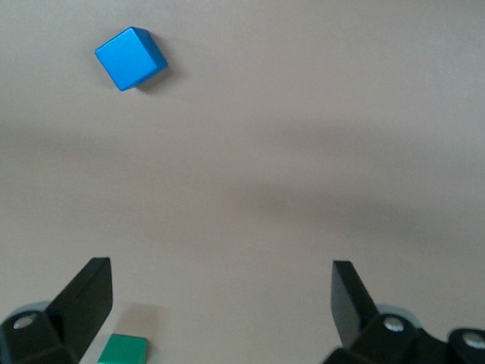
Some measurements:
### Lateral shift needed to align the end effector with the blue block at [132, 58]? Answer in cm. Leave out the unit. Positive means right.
-10.9

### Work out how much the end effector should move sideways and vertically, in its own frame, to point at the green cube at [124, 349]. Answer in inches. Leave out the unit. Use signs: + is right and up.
[-6.0, -10.4]

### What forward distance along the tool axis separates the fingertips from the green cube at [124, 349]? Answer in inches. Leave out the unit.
11.9

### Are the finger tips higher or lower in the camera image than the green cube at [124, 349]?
higher

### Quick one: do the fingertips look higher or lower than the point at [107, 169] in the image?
lower

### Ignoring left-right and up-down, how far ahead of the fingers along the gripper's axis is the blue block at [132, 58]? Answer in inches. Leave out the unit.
9.6

